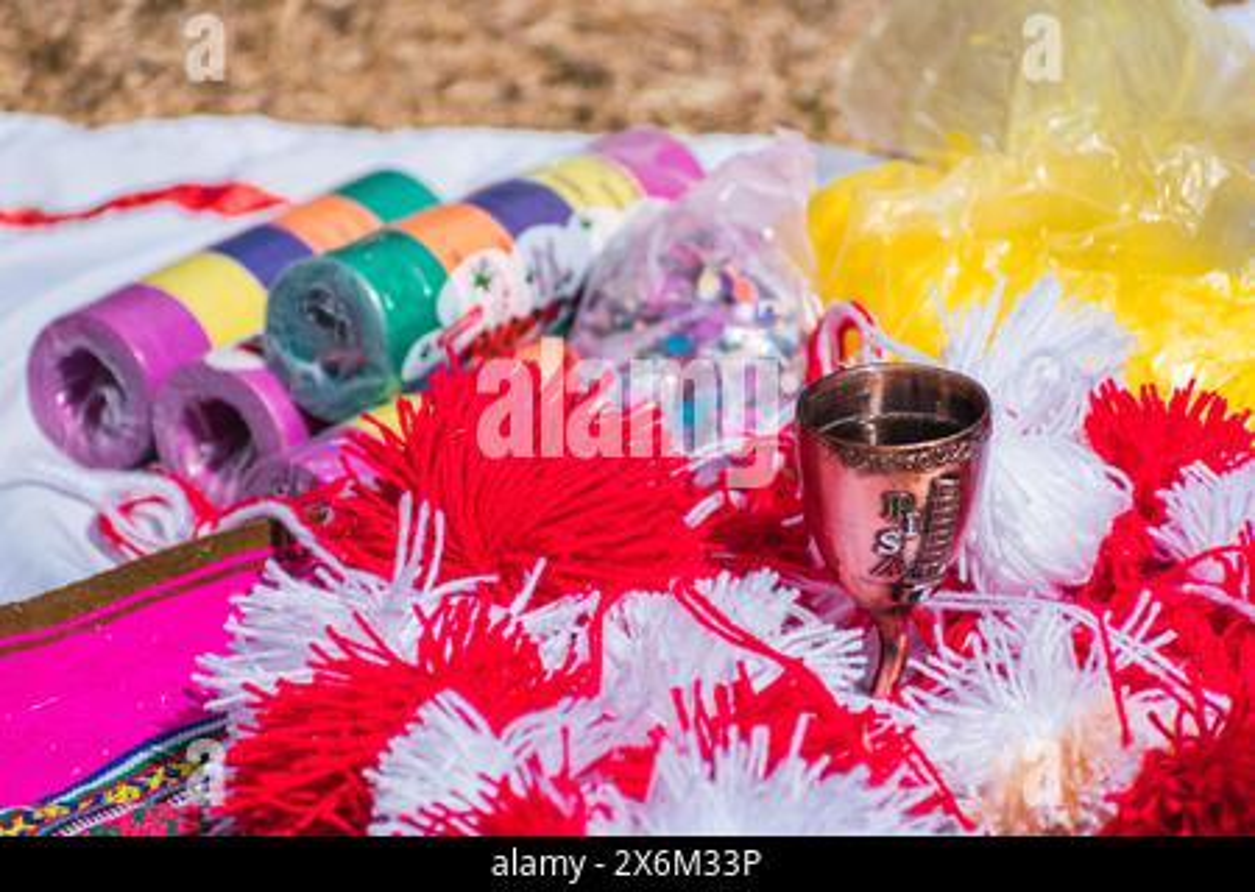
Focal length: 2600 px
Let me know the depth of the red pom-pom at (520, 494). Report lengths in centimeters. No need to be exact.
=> Around 68 cm
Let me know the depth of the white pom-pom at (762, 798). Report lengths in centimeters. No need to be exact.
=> Around 59 cm
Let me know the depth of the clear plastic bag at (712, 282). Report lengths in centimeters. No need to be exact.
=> Around 87 cm
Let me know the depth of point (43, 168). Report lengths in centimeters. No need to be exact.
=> Around 104 cm
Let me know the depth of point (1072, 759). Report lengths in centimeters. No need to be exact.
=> Around 62 cm
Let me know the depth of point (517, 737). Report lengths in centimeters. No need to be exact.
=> Around 61 cm
